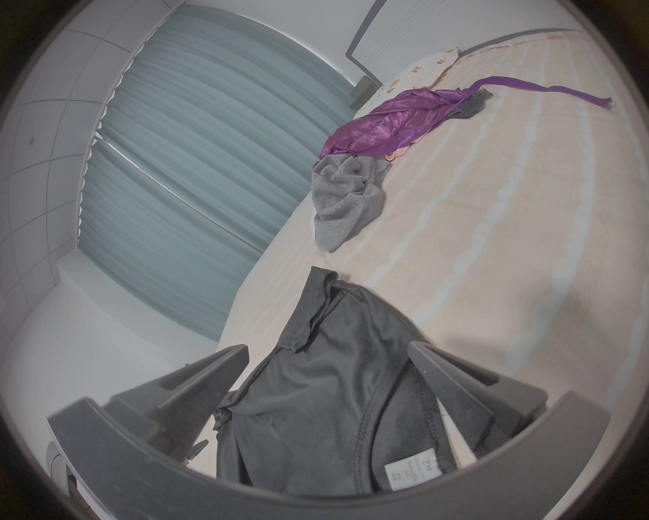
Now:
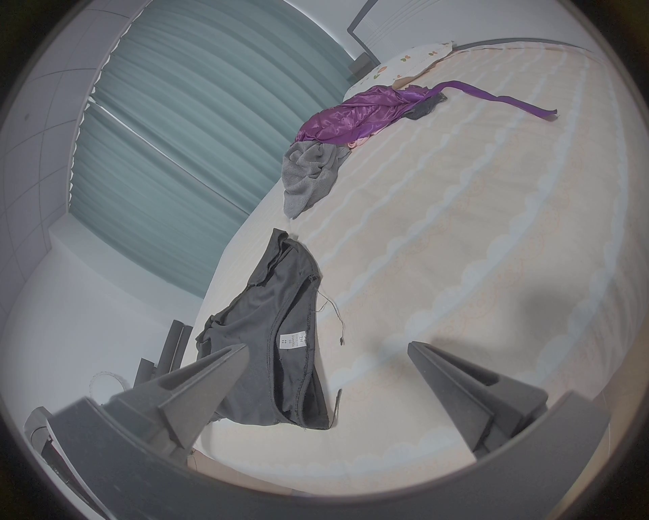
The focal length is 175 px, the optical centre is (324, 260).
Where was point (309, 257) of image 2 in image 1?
[393, 312]
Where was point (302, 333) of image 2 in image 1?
[427, 454]
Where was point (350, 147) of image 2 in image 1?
[389, 160]
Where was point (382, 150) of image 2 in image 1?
[445, 154]
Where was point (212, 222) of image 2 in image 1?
[225, 262]
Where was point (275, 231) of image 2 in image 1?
[314, 270]
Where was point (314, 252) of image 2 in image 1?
[395, 300]
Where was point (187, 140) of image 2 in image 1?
[195, 178]
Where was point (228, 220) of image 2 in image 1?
[241, 260]
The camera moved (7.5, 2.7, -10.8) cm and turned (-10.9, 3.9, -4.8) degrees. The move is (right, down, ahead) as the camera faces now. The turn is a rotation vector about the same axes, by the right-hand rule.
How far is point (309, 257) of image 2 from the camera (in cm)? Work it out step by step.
Match in image 1: (393, 312)
Lens distortion: small
Corrected for the turn = (393, 312) rotated by (10.9, -3.9, 4.8) degrees = (374, 281)
Shift in x = 374 - 309 = 65 px
Pixels from centre = 374 - 324 = 50 px
Depth = (focal length * move right - pixels from centre * move ahead) / shift = (175 * 7.5 - 50 * (-10.8)) / 65 = (1312.5 - (-540)) / 65 = 1852.5 / 65 = 28.5 cm
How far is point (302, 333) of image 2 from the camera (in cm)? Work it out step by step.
Match in image 1: (427, 454)
Lens distortion: too large to triangulate
Depth by eye ~ 19.8 cm
